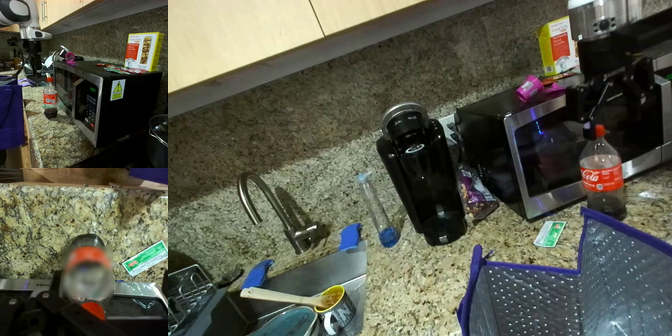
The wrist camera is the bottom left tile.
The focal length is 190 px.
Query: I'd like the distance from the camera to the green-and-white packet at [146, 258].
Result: 39.9 cm
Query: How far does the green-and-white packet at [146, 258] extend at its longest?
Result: 9.6 cm
